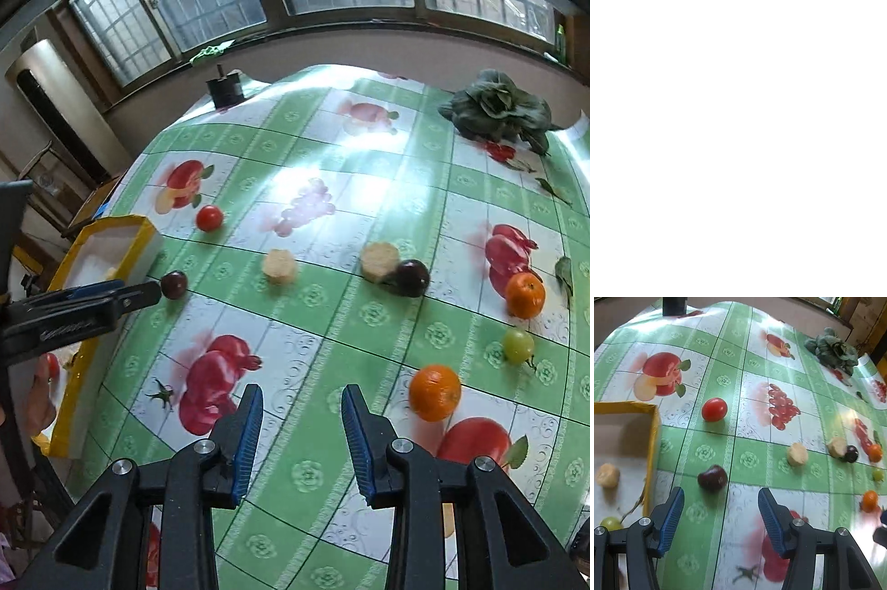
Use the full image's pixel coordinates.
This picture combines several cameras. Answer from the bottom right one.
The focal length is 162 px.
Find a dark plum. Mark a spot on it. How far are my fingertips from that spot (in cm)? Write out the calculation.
Where the fingertips would meet: pixel (720, 494), depth ≈ 13.1 cm
Dark plum: pixel (712, 478), depth ≈ 15.5 cm
Forward = object depth − fingertip depth = 15.5 − 13.1 = 2.4 cm
Right of the fingertips ≈ -0.7 cm
Down from the fingertips ≈ -1.0 cm
Straight-line distance = √(forward² + right² + down²) = √(2.4² + (-0.7)² + (-1.0)²) = 2.7 cm
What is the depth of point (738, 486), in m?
0.175
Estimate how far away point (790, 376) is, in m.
0.271
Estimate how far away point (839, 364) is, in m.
0.307
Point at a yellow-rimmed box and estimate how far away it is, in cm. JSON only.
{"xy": [654, 428], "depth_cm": 14.0}
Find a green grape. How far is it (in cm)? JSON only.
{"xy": [611, 523], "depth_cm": 11.7}
